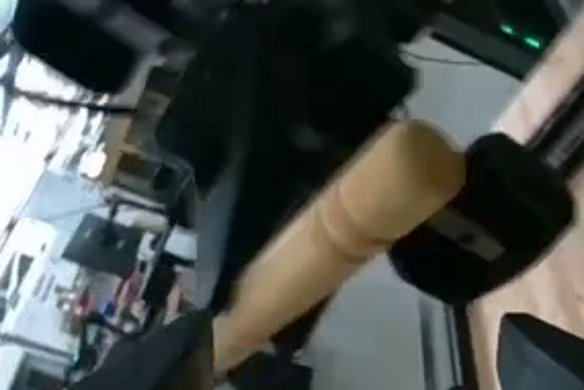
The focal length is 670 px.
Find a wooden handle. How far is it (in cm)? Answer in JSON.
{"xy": [394, 185], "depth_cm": 12.7}
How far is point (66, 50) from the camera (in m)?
0.208
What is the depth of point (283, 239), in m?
0.152
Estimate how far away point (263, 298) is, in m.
0.156
